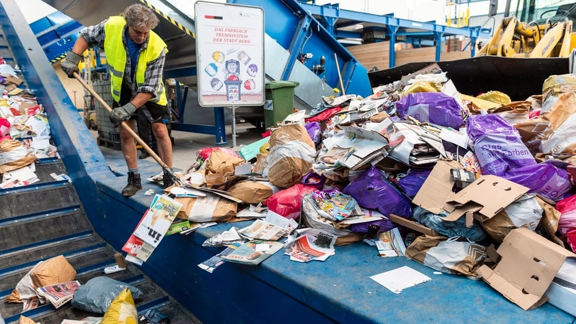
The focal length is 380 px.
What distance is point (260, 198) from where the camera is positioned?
97.4 inches

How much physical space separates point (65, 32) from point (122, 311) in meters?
6.48

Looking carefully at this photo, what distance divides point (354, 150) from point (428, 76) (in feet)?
4.77

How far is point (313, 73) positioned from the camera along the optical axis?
6.18m

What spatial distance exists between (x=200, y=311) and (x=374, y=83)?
361 centimetres

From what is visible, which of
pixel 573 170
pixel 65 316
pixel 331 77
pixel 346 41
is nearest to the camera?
pixel 573 170

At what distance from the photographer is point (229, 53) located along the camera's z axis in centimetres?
432

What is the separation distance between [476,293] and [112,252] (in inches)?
107

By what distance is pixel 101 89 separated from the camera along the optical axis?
525 centimetres

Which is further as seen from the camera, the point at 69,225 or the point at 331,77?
the point at 331,77

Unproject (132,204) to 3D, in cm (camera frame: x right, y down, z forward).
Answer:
(-111, 31, 274)

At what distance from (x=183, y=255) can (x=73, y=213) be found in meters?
1.65

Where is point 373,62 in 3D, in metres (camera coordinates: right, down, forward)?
(2.39, -2.78, 10.73)

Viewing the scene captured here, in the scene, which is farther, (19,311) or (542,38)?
(542,38)

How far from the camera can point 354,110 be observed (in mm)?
3148

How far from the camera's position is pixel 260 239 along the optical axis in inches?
78.8

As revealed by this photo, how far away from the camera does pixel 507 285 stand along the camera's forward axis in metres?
1.45

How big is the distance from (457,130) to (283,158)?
3.77 feet

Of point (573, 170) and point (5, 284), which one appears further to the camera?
point (5, 284)

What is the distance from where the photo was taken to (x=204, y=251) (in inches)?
83.7

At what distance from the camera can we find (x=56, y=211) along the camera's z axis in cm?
333

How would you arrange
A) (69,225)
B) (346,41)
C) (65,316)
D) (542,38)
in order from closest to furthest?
(65,316) < (69,225) < (542,38) < (346,41)

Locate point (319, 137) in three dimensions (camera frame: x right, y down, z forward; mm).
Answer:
(253, -200, 3086)
